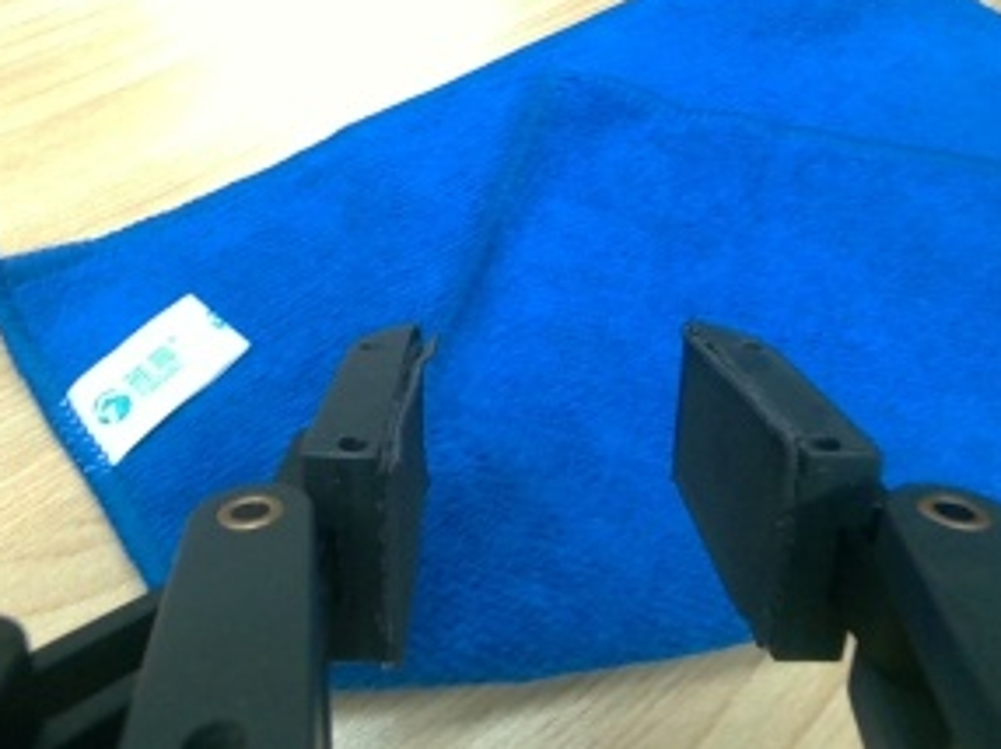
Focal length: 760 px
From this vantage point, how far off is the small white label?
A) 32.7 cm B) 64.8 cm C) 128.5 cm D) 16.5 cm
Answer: D)
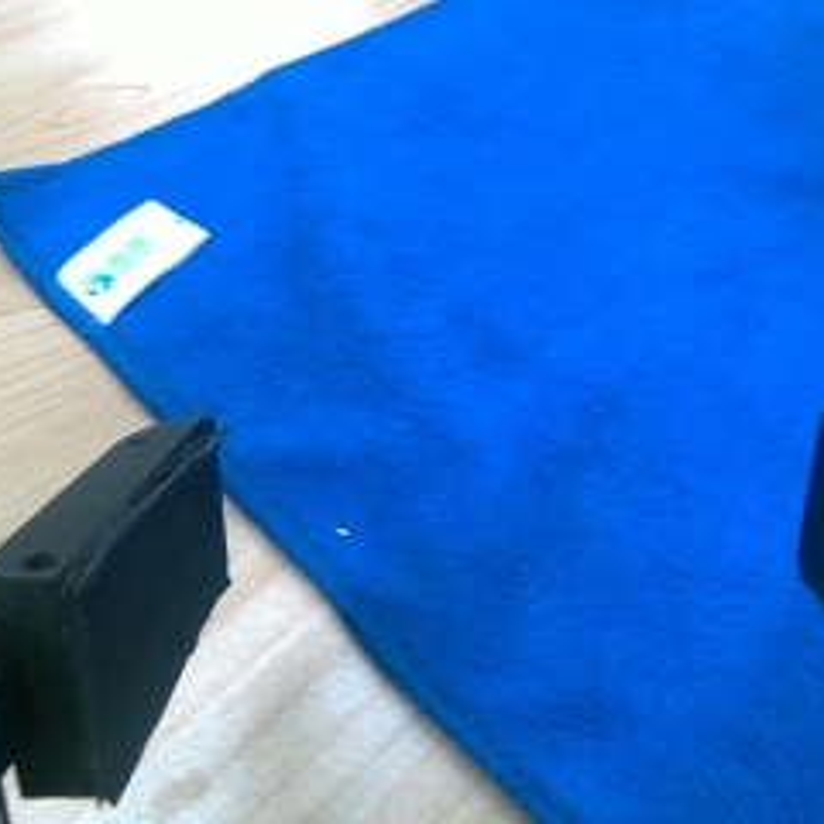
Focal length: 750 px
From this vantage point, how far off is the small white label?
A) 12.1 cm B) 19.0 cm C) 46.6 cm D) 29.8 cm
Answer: B)
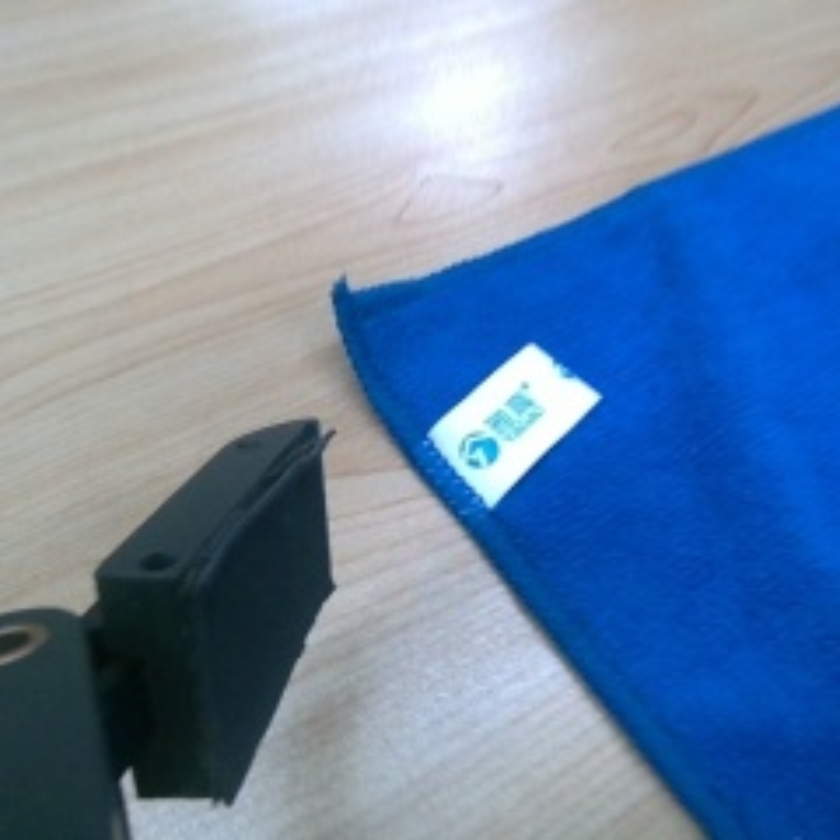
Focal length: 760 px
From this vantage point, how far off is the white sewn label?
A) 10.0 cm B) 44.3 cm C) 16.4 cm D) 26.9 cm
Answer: C)
